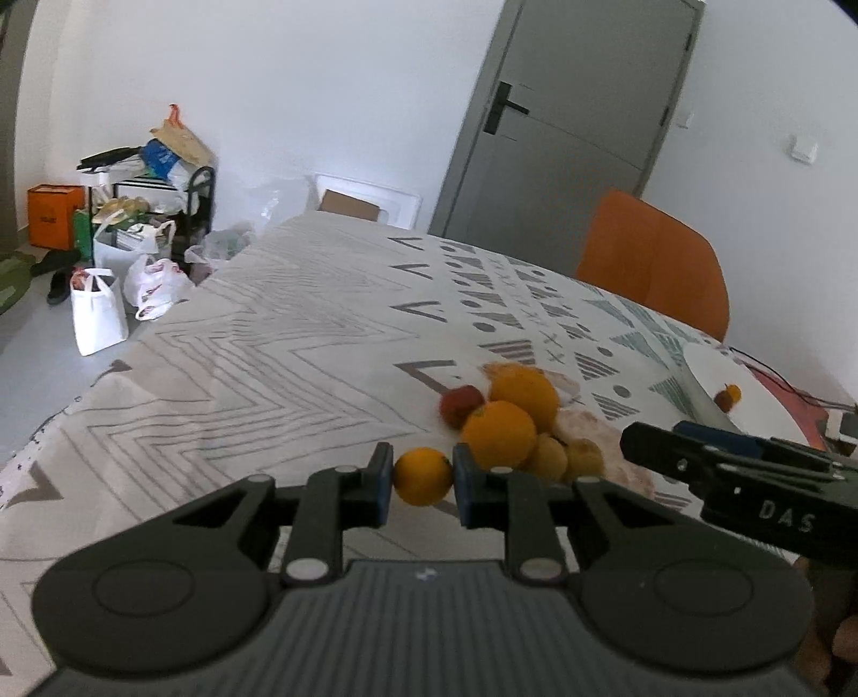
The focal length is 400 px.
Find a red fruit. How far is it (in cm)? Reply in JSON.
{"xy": [461, 405], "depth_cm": 22.1}
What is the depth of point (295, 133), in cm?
143.6
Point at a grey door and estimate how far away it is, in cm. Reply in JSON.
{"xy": [574, 128], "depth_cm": 143.6}
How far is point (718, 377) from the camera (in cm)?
37.8
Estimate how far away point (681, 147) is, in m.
1.300
